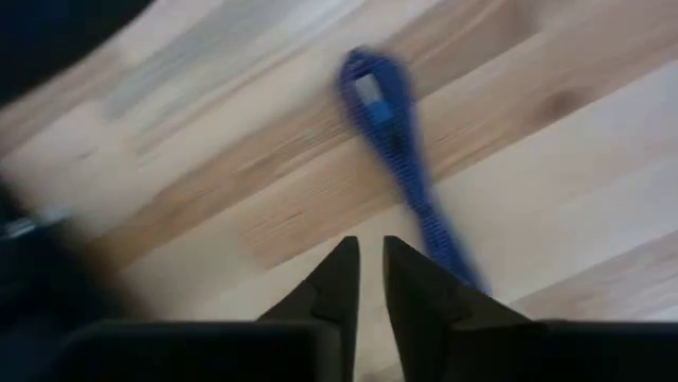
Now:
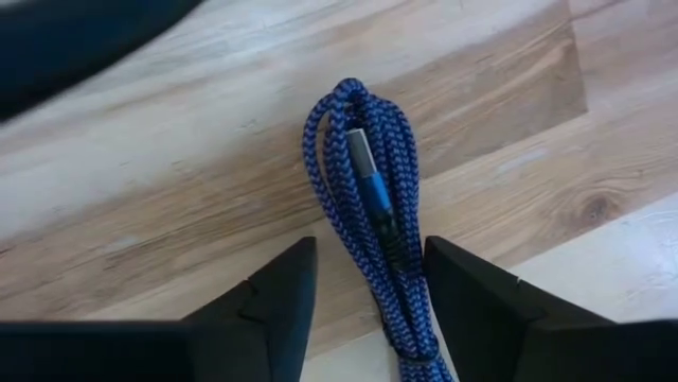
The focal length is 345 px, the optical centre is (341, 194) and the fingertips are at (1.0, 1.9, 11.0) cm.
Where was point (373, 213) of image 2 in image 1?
[379, 124]
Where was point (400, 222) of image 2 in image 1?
[399, 126]
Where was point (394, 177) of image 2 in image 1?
[391, 100]
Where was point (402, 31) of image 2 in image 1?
[385, 9]
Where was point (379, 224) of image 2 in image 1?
[384, 130]
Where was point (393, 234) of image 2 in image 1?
[394, 135]
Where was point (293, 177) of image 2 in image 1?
[334, 112]
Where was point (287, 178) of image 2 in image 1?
[330, 113]
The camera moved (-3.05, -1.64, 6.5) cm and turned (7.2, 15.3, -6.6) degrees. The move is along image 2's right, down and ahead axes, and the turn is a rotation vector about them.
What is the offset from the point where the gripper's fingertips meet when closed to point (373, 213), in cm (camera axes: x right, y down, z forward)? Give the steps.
In image 1: (379, 124)
Lens distortion: small
Without the rotation = (379, 124) rotated by (-7.2, -15.3, 6.6) degrees = (292, 168)
Disparity in x = 292 - 373 = -81 px
Pixels from centre = 292 - 341 = -49 px
Depth = (focal length * move right - pixels from centre * move ahead) / disparity = (345 * (-3.05) - (-49) * 6.5) / (-81) = (-1052.25 - (-318.5)) / (-81) = -733.75 / (-81) = 9.1 cm
Right of the camera = (x - centre x) * depth / focal length = (373 - 341) * 9.1 / 345 = 0.8 cm
Down from the camera = (y - centre y) * depth / focal length = (213 - 194) * 9.1 / 345 = 0.5 cm
Offset = (right, down, depth) - fingertips = (0.8, 0.5, 9.1) - (1.0, 1.9, 11.0) = (-0.2, -1.4, -1.9) cm
Between the fingers? no
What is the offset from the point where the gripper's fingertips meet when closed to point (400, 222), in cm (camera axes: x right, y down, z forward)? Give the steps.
In image 1: (399, 126)
Lens distortion: small
Without the rotation = (399, 126) rotated by (-7.2, -15.3, 6.6) degrees = (311, 172)
Disparity in x = 311 - 400 = -89 px
Pixels from centre = 311 - 341 = -30 px
Depth = (focal length * move right - pixels from centre * move ahead) / disparity = (345 * (-3.05) - (-30) * 6.5) / (-89) = (-1052.25 - (-195)) / (-89) = -857.25 / (-89) = 9.6 cm
Right of the camera = (x - centre x) * depth / focal length = (400 - 341) * 9.6 / 345 = 1.6 cm
Down from the camera = (y - centre y) * depth / focal length = (222 - 194) * 9.6 / 345 = 0.8 cm
Offset = (right, down, depth) - fingertips = (1.6, 0.8, 9.6) - (1.0, 1.9, 11.0) = (0.6, -1.1, -1.4) cm
Between the fingers? maybe
